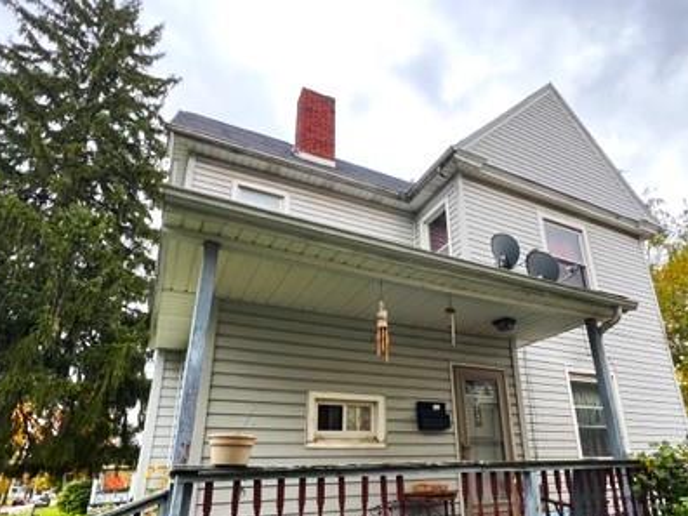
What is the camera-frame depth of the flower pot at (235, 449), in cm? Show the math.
Edges: (208, 442), (256, 442)
Real size across the line of sight: about 28.9 cm
Size in the image = 256 - 208 = 48 px
Focal length: about 440 px
Distance = focal length * real size / size in the image = 440 * 28.9 / 48 = 264.9 cm
